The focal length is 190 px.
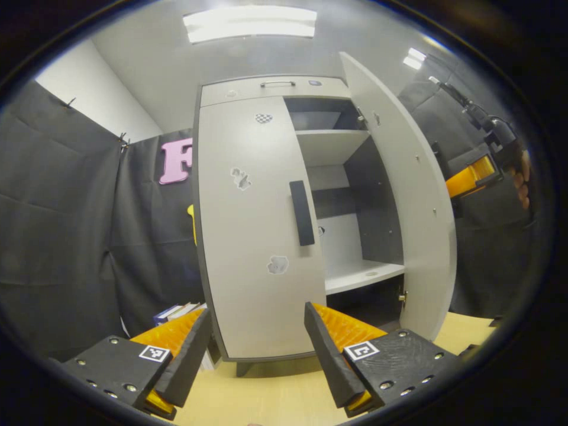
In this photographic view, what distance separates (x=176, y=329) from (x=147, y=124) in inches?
102.88

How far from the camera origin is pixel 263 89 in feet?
1.651

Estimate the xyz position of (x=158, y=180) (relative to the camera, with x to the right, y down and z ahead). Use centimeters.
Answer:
(-70.5, -21.7, 89.5)

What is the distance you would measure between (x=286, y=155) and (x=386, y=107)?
32.3 centimetres

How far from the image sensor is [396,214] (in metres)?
0.490

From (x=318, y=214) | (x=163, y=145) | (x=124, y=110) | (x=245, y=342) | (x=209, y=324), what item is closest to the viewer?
(x=209, y=324)

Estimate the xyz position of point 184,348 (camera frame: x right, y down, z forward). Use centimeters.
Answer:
(-5.1, 8.7, 6.9)

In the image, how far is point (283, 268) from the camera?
39.3cm

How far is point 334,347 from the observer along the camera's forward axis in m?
0.076

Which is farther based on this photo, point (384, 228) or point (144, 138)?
point (144, 138)

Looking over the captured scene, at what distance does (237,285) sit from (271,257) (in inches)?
4.12

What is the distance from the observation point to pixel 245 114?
0.470 meters

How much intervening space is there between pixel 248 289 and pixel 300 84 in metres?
0.731

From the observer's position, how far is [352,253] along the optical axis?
741mm

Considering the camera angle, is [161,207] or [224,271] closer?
[224,271]

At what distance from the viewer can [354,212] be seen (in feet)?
2.515

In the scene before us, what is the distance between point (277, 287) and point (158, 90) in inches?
99.83

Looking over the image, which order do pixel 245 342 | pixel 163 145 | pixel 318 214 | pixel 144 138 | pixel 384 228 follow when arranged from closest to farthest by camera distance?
pixel 245 342
pixel 384 228
pixel 318 214
pixel 163 145
pixel 144 138

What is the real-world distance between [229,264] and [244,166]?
0.851ft

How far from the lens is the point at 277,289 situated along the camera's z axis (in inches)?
15.11

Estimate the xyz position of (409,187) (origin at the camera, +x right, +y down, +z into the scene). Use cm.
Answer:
(31.9, -7.1, 39.7)

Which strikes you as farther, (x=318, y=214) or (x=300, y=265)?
(x=318, y=214)

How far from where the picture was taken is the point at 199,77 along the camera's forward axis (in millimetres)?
1451
